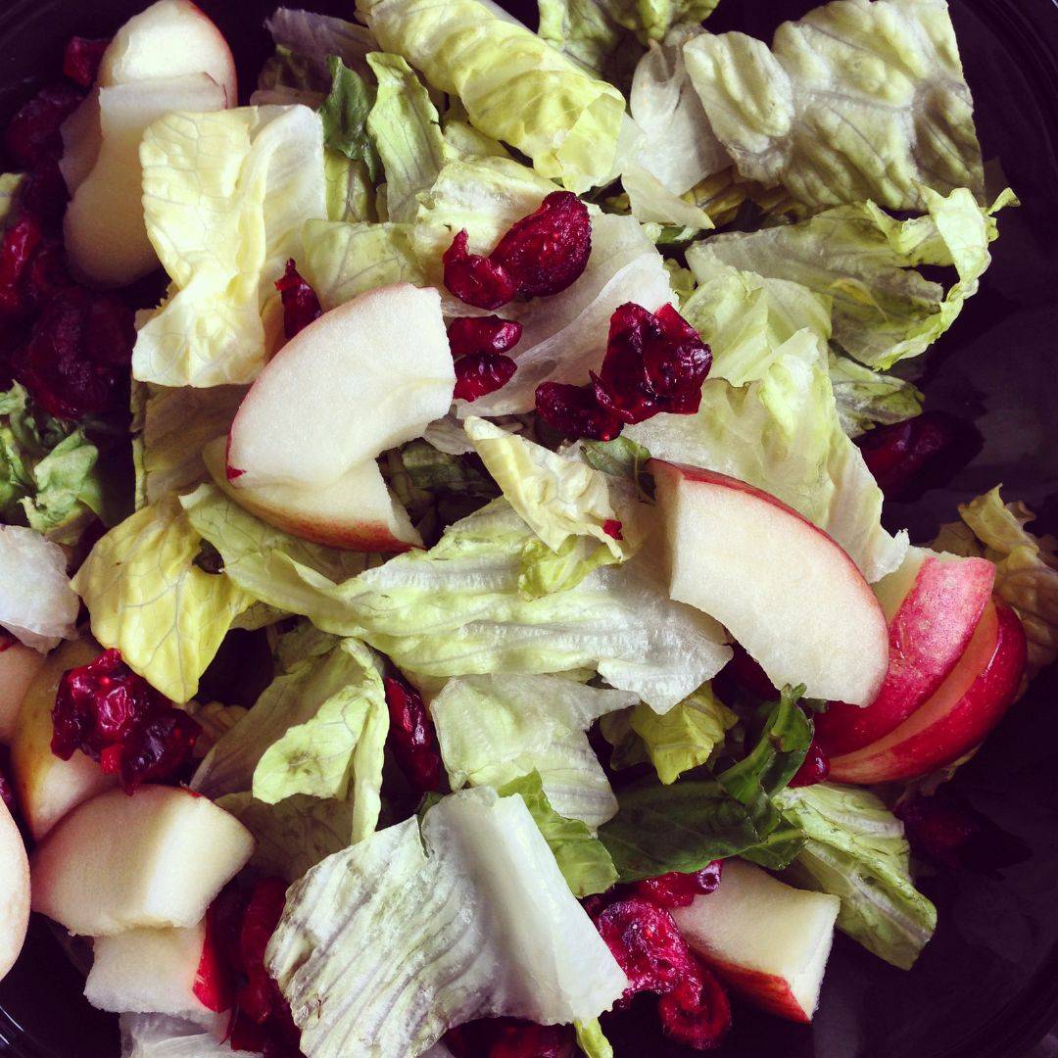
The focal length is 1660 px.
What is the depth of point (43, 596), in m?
0.274
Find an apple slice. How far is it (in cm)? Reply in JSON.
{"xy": [771, 584], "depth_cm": 25.8}
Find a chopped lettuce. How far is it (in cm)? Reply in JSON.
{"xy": [437, 935], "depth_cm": 26.0}
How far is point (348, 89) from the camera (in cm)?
27.2
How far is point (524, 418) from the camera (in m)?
0.271
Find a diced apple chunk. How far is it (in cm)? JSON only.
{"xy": [137, 860], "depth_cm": 26.1}
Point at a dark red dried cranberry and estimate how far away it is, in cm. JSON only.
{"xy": [120, 723], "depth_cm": 26.4}
